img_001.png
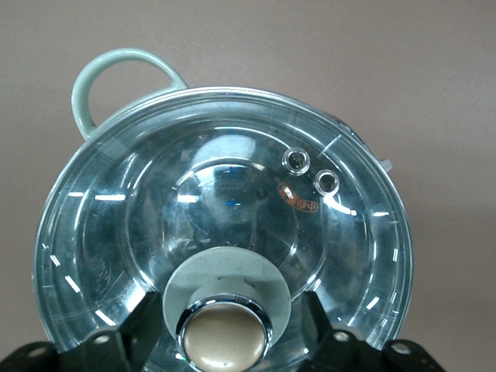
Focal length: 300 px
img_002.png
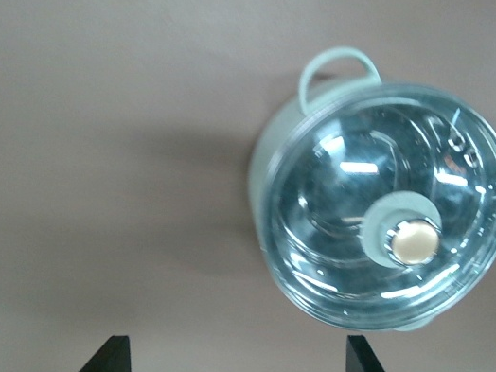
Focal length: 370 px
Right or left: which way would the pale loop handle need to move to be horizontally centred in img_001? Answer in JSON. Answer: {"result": "right"}
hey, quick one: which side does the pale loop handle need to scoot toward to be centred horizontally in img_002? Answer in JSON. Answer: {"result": "left"}
